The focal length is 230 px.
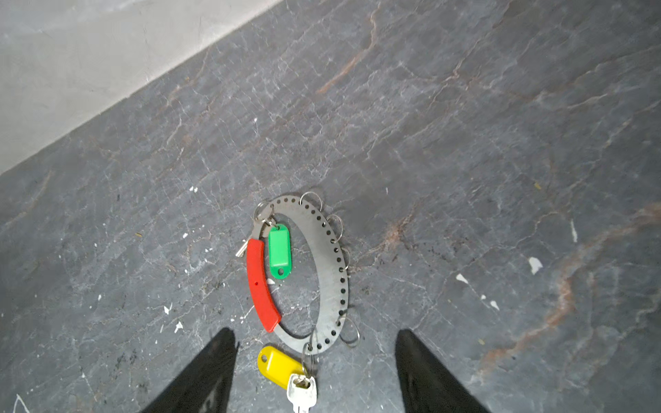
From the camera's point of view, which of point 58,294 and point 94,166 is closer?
point 58,294

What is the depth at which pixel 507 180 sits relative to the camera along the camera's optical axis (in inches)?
7.16

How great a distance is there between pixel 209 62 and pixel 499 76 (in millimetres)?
357

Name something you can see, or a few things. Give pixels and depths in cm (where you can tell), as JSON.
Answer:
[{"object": "red segment", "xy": [261, 286], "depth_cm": 21.8}, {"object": "keyring", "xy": [332, 257]}]

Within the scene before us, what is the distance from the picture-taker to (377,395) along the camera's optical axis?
0.566 ft

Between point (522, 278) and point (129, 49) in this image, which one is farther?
point (129, 49)

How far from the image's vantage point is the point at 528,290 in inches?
6.33

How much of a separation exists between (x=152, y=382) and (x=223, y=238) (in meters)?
0.150

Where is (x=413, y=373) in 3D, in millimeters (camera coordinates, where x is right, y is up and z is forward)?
(33, -52, 77)

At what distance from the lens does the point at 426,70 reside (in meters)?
0.228

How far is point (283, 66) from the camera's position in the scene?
290 mm

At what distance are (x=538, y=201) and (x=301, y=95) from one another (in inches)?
9.38

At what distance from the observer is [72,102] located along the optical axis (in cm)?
39.5

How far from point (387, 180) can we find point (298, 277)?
4.63 inches

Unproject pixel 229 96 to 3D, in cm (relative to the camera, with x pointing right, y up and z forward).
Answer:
(-11.4, 13.6, 30.6)

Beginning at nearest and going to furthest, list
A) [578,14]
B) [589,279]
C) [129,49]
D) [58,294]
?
[589,279], [578,14], [58,294], [129,49]

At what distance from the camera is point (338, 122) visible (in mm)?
244

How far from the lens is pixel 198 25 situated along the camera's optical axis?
34.7 cm
